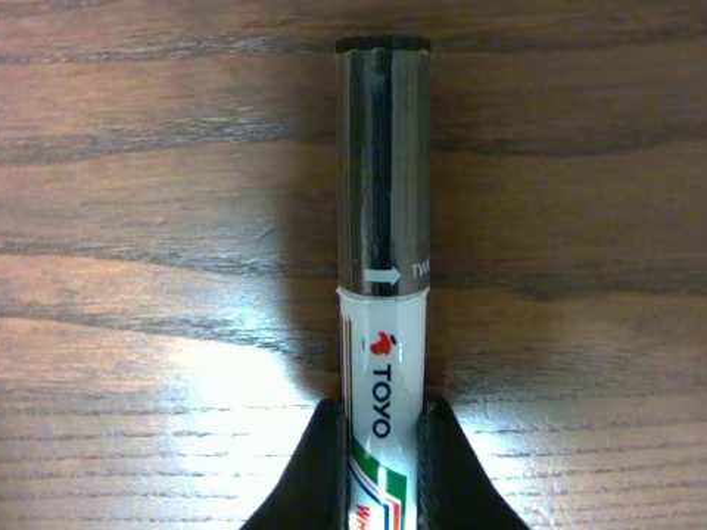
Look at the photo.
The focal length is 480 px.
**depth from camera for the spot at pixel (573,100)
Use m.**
It's about 0.078 metres away.

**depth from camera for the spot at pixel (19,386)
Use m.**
It's about 0.109 metres away.

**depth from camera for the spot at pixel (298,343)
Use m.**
It's about 0.098 metres away.

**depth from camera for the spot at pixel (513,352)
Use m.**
It's about 0.092 metres away.

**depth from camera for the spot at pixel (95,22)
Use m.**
It's about 0.085 metres away.

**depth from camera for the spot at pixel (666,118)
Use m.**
It's about 0.077 metres away.

